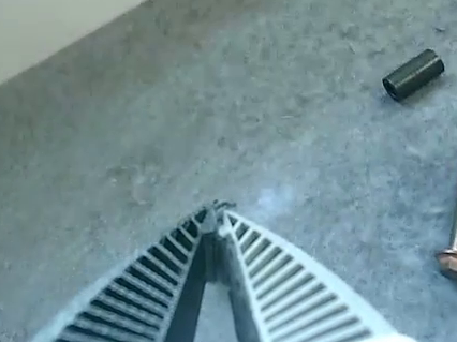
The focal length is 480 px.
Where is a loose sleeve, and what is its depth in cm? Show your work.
Position in the image: (413, 74)
Endpoints: (405, 62), (421, 86)
Size in the image = √((421 − 405)² + (86 − 62)²) = 29 px
True size ≈ 1.8 cm
Distance from the camera = focal length × true size ÷ size in the image = 480 × 1.8 ÷ 29 = 29.8 cm
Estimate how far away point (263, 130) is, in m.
0.34
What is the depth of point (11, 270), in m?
0.36
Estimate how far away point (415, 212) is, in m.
0.27
